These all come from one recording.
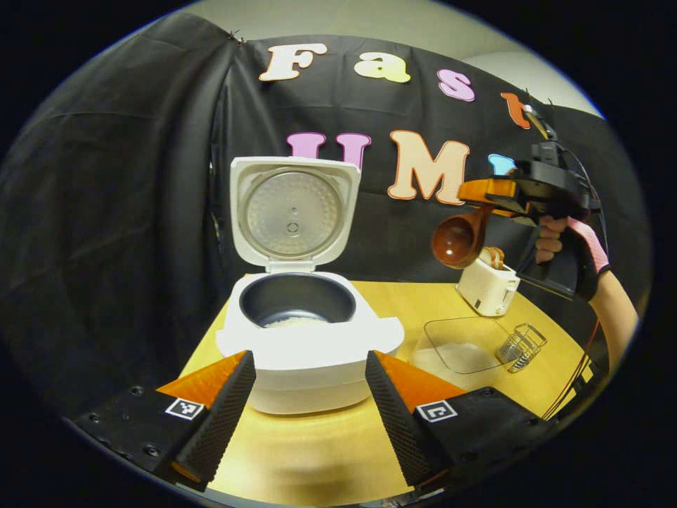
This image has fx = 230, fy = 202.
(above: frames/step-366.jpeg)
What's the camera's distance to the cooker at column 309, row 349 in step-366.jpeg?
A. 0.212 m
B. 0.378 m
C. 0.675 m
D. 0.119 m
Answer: A
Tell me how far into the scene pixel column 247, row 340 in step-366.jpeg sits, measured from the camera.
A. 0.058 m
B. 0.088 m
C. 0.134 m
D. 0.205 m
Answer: D
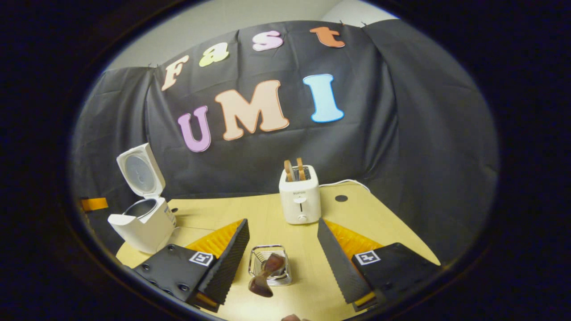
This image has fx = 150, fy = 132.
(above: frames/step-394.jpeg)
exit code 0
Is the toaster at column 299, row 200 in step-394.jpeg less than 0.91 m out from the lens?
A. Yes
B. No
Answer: A
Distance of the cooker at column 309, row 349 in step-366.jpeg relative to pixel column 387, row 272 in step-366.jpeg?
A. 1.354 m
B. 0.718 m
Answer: B
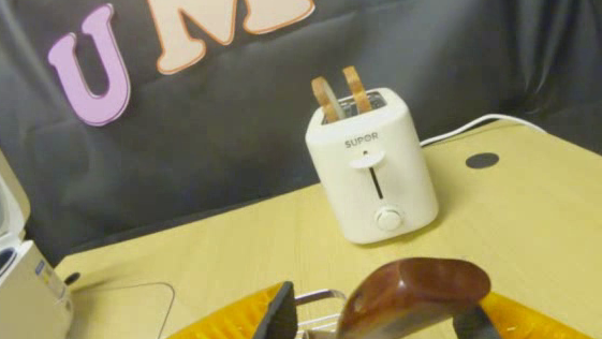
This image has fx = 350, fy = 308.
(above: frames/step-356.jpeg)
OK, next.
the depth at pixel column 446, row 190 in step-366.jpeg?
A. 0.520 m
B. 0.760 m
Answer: B
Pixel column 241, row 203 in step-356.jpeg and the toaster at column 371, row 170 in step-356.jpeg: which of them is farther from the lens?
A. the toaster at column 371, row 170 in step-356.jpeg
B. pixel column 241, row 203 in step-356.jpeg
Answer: B
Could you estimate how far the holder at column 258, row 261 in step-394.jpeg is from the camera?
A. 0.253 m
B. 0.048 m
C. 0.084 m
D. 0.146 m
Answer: A
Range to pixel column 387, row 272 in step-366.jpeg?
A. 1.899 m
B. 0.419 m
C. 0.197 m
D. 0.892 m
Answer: D
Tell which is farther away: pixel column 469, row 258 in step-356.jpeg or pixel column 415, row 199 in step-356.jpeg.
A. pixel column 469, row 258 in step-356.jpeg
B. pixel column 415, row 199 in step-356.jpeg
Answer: B
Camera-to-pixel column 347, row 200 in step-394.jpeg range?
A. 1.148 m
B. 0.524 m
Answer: B
